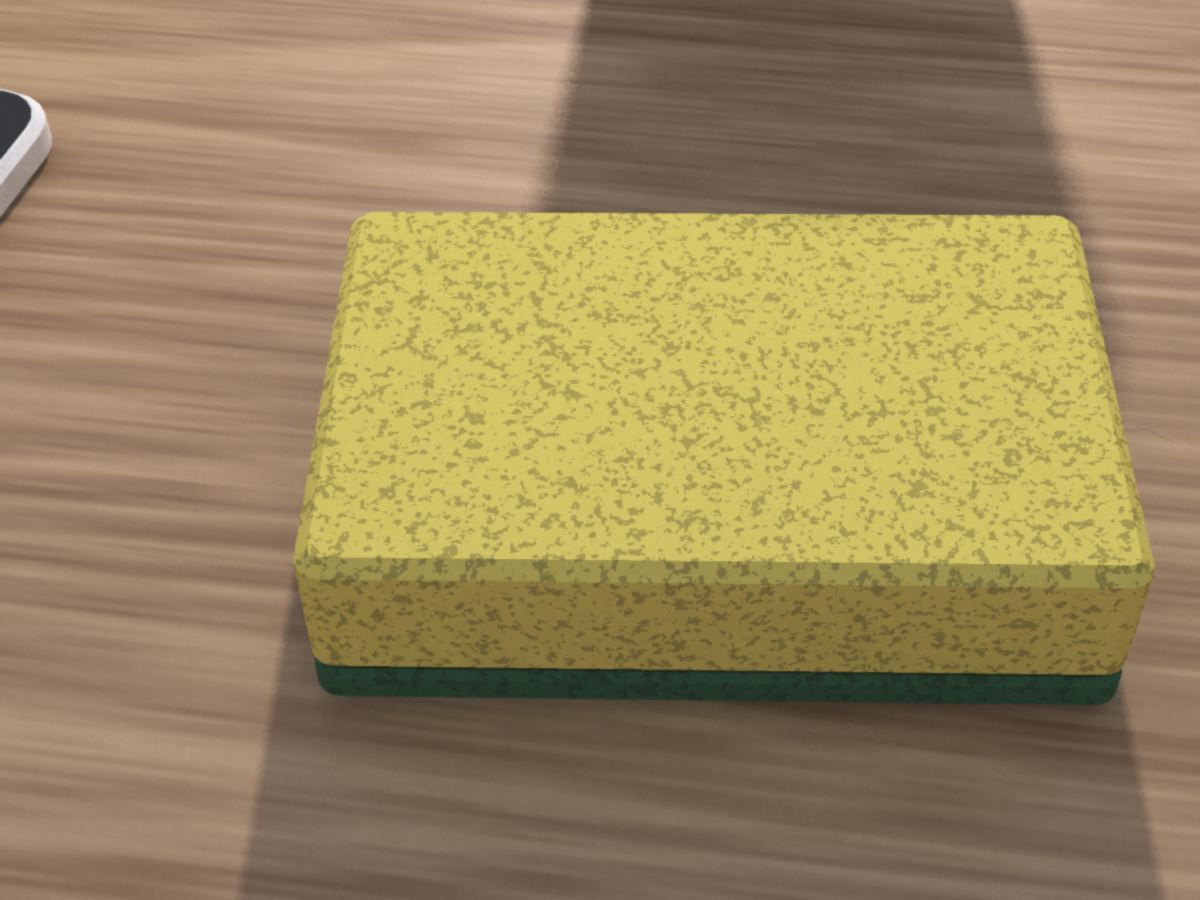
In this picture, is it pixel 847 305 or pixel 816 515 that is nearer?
pixel 816 515

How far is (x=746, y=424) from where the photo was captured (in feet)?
0.817

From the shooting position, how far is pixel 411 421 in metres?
0.250

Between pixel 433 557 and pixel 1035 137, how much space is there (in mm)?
158

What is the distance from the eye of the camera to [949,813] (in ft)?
0.790

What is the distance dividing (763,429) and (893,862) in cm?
5.8

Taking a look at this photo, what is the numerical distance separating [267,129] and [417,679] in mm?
131

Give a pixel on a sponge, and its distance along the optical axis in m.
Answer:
(720, 462), 0.244 m

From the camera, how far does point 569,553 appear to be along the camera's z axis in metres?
0.234

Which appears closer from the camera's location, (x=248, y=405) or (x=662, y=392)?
(x=662, y=392)

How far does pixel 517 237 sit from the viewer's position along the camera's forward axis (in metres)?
0.275

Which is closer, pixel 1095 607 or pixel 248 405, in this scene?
pixel 1095 607

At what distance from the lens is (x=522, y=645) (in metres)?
0.244

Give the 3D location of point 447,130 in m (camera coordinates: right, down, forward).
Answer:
(-0.028, -0.058, 0.339)

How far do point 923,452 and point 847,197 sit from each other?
0.298 feet

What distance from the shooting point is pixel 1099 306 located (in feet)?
1.000

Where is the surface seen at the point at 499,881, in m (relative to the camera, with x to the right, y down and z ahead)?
(-0.013, 0.054, 0.235)

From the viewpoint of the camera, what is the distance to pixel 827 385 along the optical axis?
254mm
